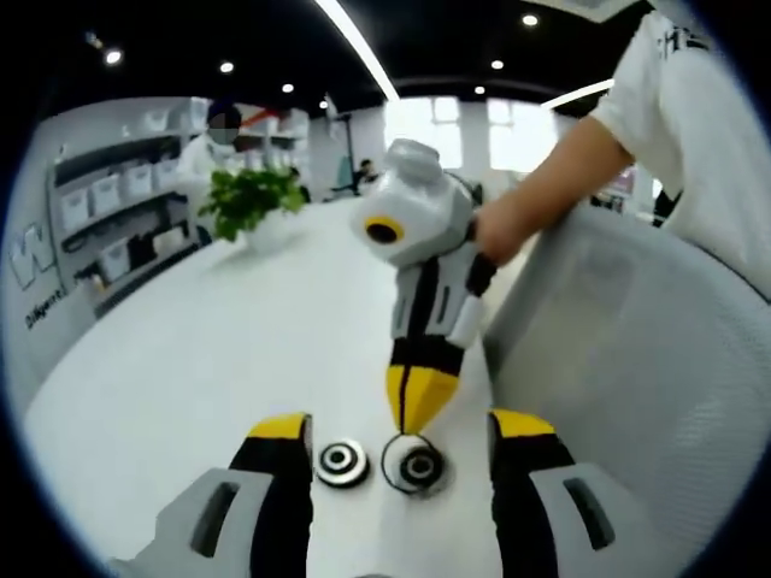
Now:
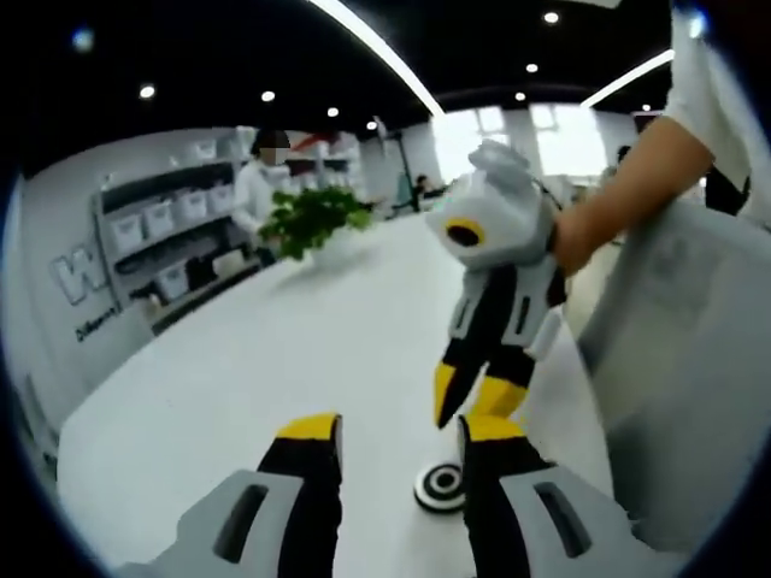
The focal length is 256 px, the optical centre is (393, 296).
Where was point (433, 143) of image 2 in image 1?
[382, 128]
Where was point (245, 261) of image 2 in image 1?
[184, 240]
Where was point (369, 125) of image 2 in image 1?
[321, 104]
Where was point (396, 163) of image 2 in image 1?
[341, 145]
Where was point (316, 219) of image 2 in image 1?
[251, 201]
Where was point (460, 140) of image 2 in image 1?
[411, 127]
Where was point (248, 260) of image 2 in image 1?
[188, 239]
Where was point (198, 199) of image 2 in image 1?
[144, 173]
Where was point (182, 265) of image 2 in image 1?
[124, 243]
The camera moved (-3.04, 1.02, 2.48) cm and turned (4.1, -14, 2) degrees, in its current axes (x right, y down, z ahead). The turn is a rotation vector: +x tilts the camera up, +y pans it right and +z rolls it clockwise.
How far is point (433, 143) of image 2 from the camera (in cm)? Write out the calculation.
In image 1: (382, 128)
Lens distortion: too large to triangulate
Estimated depth ≈ 419.1 cm
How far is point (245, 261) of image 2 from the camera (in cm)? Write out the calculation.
In image 1: (184, 240)
Lens distortion: too large to triangulate
Estimated depth ≈ 220.5 cm
